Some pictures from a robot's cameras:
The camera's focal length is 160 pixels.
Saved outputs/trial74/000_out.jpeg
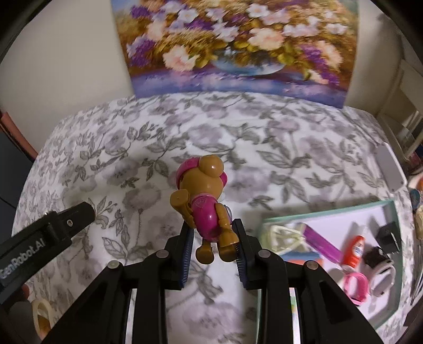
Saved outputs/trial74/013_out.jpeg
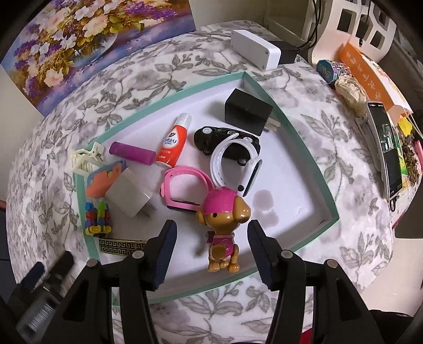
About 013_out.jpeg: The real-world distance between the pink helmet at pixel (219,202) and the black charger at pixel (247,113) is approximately 10.3 cm.
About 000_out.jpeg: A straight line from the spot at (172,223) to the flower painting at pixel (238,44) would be 37.3 cm long.
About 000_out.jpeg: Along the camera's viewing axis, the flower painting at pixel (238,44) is 25.5 cm out.
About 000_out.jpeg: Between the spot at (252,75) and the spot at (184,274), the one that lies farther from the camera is the spot at (252,75).
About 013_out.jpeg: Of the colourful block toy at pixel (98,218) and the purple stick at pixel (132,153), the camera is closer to the colourful block toy.
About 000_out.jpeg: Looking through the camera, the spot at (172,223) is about 21.7 cm away.
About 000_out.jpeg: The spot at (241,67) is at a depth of 29.8 cm.
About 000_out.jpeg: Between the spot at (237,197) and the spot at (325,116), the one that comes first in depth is the spot at (237,197).
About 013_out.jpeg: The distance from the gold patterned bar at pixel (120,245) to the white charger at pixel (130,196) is 6.5 cm.
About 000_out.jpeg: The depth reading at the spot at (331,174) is 22.5 cm.
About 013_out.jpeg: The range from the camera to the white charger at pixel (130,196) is 15.8 cm.
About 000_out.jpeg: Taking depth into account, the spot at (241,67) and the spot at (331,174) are 29.4 cm apart.
